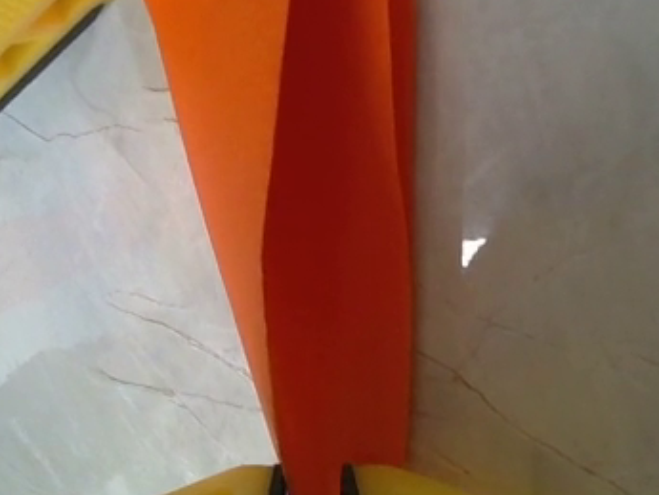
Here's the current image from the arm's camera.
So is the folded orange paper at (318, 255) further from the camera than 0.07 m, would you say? Yes
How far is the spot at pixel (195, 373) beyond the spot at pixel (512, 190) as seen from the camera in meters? The difference in camera distance, the spot at pixel (195, 373) minus the spot at pixel (512, 190), is 0.054 m.
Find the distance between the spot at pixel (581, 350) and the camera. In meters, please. The scene depth at the spot at pixel (581, 350) is 0.074 m.
